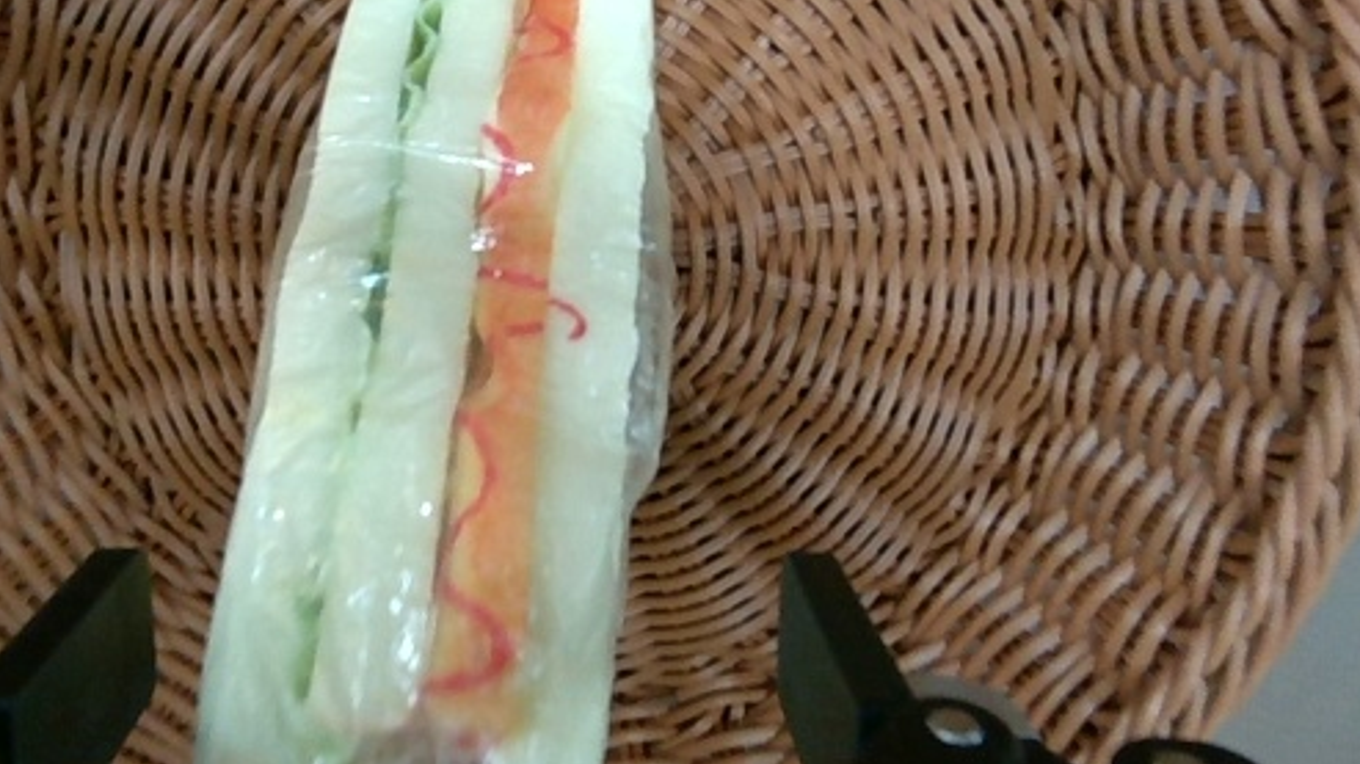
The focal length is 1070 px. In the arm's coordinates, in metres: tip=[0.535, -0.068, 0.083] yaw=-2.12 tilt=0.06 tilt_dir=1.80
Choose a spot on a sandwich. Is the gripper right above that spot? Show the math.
Sandwich: at (451, 379)
Where the gripper would land: (474, 569)
Offset right in the image: about 0.000 m
Offset up in the image: about 0.037 m
Image right, in the arm's axes = (cos(yaw), sin(yaw)) = (cos(-2.12), sin(-2.12)) = (-0.522, -0.853)
Image up, in the arm's axes = (-sin(yaw), cos(yaw)) = (0.853, -0.522)
Move = offset right * image right + offset up * image up = 0.000 * (-0.522, -0.853) + 0.037 * (0.853, -0.522) = (0.032, -0.019) m
New position = tip + move = (0.535, -0.068) + (0.032, -0.019) = (0.567, -0.087) m
Length of the move = sqrt(0.032^2 + (-0.019)^2) = 0.037 m
Lined up (within 0.02 m)? 0.037 >= 0.02, so no
